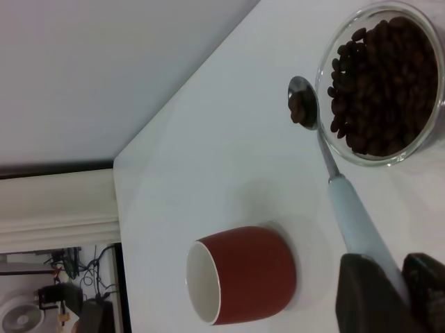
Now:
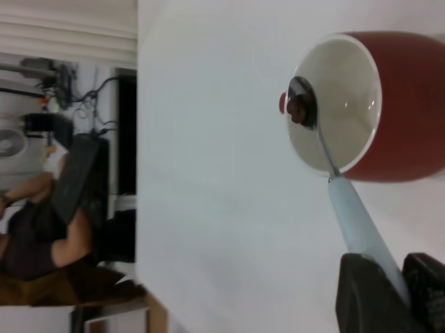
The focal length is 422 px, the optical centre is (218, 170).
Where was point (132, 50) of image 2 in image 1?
[116, 230]
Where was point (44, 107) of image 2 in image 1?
[56, 278]
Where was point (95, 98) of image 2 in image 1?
[97, 266]
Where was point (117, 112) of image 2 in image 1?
[116, 275]
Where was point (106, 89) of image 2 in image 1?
[105, 256]
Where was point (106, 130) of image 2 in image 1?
[109, 293]
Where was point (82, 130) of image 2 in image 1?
[89, 295]
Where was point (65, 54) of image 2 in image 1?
[63, 245]
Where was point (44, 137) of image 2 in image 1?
[58, 306]
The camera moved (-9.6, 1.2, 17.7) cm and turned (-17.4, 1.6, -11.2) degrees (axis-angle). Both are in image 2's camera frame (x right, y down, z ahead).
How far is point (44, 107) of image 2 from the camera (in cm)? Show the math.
Same point in image 1: (56, 278)
Lens distortion: small
Without the rotation = (56, 278) rotated by (17.4, -1.6, 11.2) degrees = (40, 115)
Shift in y = 115 - 107 = 8 px, too small to triangulate
Depth ≈ 215.8 cm
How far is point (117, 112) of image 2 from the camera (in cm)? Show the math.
Same point in image 1: (116, 275)
Lens distortion: small
Without the rotation = (116, 275) rotated by (17.4, -1.6, 11.2) degrees = (100, 123)
Shift in x = 100 - 117 = -17 px
Pixels from centre = 100 - 218 = -118 px
Depth = (focal length · move right - pixels from centre · move ahead) / shift = (422 · (-9.6) - (-118) · 17.7) / (-17) = (-4051.2 - (-2088.6)) / (-17) = -1962.6 / (-17) = 115.4 cm
